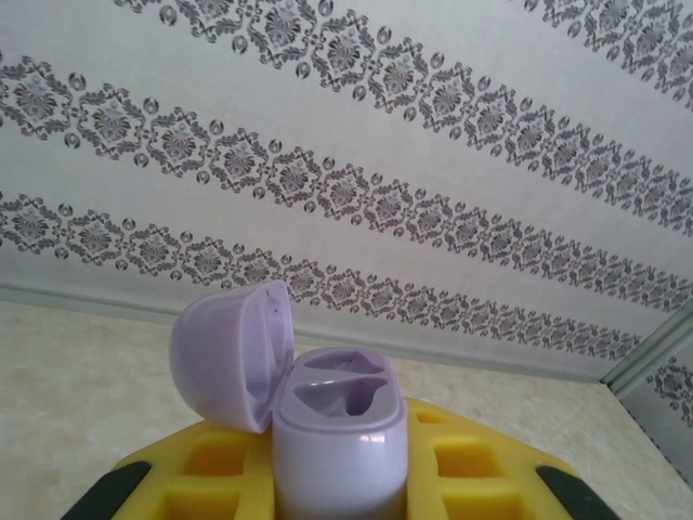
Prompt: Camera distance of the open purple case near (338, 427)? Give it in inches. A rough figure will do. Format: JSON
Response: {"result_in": 2}

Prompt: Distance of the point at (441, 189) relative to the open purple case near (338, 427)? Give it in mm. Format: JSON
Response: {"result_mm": 476}

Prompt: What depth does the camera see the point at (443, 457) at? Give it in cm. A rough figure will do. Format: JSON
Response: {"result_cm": 7}

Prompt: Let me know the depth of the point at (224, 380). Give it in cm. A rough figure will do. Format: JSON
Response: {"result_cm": 6}

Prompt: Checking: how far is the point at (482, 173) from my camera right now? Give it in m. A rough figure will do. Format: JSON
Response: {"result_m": 0.50}

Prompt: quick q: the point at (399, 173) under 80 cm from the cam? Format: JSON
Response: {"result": true}

